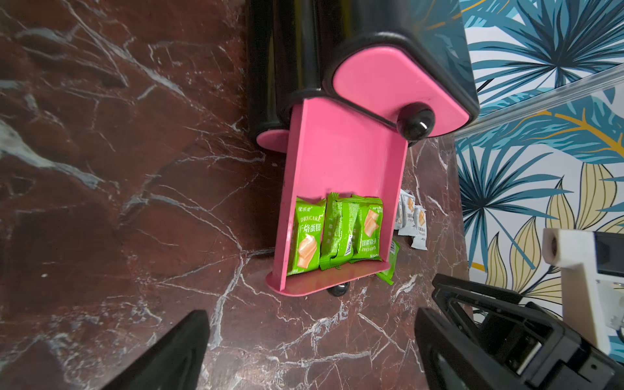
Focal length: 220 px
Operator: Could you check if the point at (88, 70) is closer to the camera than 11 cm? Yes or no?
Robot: no
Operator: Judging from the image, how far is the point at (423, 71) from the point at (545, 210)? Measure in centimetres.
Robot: Just about 73.0 cm.
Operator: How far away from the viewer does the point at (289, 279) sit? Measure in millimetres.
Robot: It's 207 mm away.
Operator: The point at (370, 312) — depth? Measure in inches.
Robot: The camera is 13.4 in from the point at (370, 312).
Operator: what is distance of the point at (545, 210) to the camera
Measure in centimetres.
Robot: It's roughly 59.7 cm from the lens.
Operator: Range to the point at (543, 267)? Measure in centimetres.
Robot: Roughly 57.3 cm.
